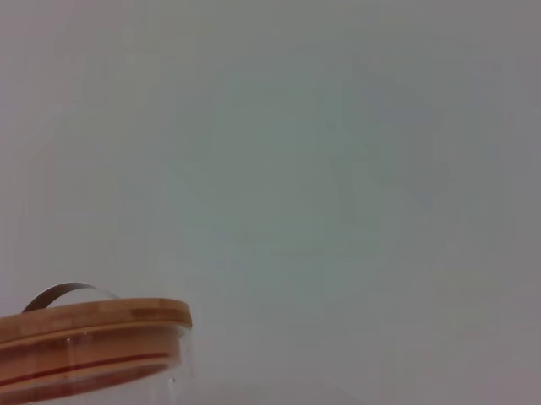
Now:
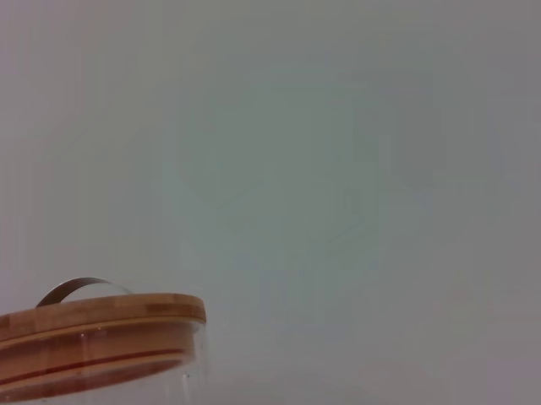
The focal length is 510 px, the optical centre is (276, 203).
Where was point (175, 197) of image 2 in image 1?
[162, 203]
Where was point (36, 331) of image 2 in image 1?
[22, 336]
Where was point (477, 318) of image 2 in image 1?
[458, 321]
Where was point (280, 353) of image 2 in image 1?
[265, 357]
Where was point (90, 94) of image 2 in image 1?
[77, 101]
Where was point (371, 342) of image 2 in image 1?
[355, 345]
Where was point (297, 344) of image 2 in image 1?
[282, 348]
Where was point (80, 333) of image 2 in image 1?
[66, 338]
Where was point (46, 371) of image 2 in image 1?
[32, 376]
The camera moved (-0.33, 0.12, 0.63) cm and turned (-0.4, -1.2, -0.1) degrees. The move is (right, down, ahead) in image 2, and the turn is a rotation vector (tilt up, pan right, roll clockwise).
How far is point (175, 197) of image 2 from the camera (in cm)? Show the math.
In image 1: (162, 203)
Lens distortion: small
Corrected for the turn = (162, 203) rotated by (0.4, 1.2, 0.1) degrees = (173, 199)
Parallax in x = 173 - 175 = -2 px, too small to triangulate
Estimated depth ~ 43.8 cm
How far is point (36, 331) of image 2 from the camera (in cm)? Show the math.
In image 1: (22, 336)
Lens distortion: small
Corrected for the turn = (22, 336) rotated by (0.4, 1.2, 0.1) degrees = (35, 330)
Parallax in x = 35 - 36 = -1 px, too small to triangulate
Estimated depth ~ 25.0 cm
